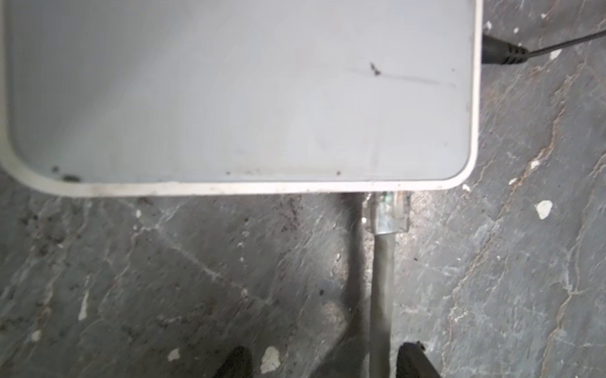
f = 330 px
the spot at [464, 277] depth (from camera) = 4.5in
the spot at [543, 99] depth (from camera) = 4.6in
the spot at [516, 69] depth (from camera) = 4.5in
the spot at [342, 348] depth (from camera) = 4.2in
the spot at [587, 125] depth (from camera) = 4.8in
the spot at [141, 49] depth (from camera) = 2.7in
